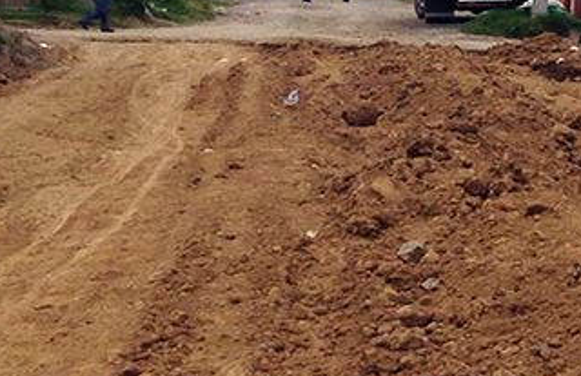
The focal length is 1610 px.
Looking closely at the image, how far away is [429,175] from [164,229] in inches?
80.4

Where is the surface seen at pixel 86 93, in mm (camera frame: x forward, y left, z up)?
(19493, 2457, 1138)

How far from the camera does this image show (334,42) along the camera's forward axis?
2794 centimetres

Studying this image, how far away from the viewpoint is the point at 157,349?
8.14 m

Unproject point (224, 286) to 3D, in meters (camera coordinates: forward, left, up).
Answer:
(9.28, 0.38, -0.56)

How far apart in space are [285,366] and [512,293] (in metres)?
1.28

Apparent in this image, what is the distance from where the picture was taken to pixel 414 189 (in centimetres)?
1131

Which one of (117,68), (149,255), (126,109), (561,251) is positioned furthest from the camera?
(117,68)

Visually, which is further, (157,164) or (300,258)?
(157,164)

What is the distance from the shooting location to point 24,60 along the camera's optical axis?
22287mm

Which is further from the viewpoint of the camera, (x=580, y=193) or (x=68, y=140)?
(x=68, y=140)

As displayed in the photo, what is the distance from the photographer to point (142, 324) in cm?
855

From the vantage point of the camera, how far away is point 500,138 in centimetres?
1339

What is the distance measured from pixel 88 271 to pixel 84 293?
22.6 inches

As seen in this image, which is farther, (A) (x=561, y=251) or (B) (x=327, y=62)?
(B) (x=327, y=62)

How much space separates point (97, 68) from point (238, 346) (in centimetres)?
1490

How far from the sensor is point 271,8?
4492 cm

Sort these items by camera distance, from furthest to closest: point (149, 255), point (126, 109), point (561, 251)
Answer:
1. point (126, 109)
2. point (149, 255)
3. point (561, 251)

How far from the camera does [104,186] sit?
13.1m

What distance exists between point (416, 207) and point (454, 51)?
1391 cm

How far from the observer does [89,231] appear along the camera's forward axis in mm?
11210

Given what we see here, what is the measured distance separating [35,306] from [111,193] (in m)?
3.69

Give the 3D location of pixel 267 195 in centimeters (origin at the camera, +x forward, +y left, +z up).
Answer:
(1205, 17, -5)
